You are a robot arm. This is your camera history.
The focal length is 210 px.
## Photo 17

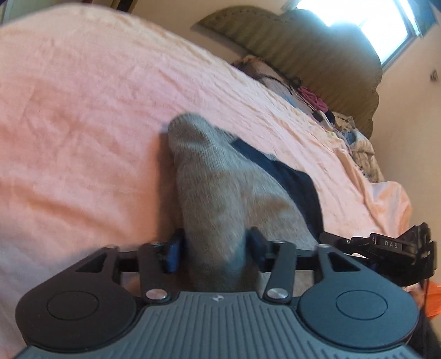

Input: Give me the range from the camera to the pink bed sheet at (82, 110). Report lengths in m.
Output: 0.163 m
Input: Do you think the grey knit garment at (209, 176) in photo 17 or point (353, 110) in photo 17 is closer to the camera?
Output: the grey knit garment at (209, 176) in photo 17
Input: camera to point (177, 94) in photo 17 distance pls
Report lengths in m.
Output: 0.277 m
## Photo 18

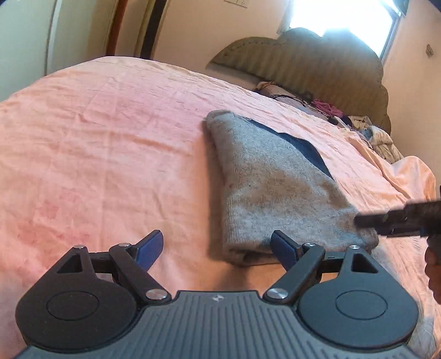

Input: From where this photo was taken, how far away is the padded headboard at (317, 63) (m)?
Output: 1.277 m
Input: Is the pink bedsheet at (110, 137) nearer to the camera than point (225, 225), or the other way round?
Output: point (225, 225)
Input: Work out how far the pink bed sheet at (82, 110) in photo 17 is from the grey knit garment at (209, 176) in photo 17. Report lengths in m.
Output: 0.145 m
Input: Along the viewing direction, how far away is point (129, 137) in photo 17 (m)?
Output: 0.182 m
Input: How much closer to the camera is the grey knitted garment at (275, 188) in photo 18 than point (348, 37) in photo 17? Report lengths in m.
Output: 0.791 m
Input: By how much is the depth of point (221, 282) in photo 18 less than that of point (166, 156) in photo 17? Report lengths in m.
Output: 0.052 m
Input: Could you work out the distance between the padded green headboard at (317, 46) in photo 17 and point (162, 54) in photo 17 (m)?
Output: 1.319 m
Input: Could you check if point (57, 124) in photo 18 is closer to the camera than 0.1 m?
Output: no
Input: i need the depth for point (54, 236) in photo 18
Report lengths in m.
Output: 0.116 m
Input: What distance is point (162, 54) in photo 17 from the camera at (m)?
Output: 0.334 m
